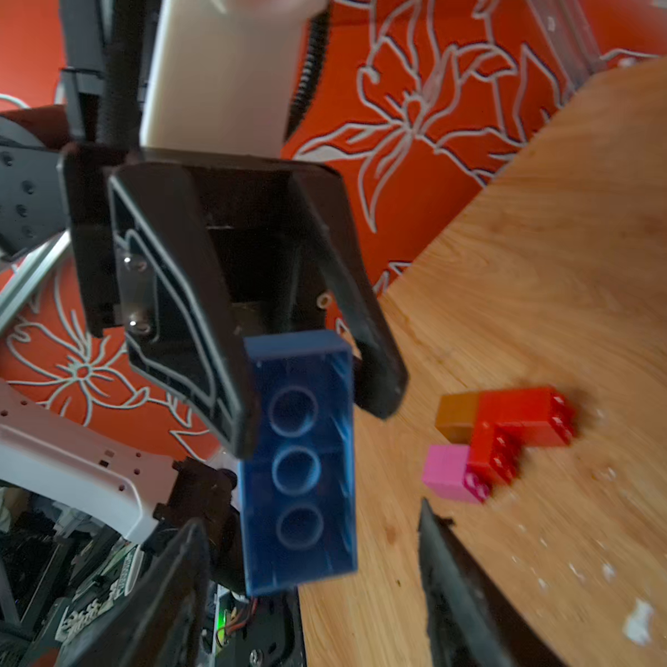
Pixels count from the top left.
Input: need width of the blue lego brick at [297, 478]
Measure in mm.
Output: Close to 35 mm.
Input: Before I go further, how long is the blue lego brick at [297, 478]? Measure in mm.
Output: About 74 mm.
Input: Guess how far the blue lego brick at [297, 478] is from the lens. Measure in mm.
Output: Estimated at 114 mm.
